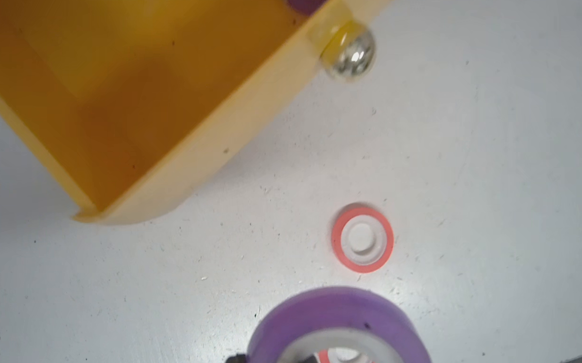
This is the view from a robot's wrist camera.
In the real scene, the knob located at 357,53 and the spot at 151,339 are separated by 10 in, point to point.
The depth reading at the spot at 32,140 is 3 in.
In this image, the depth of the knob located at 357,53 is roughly 6 in.
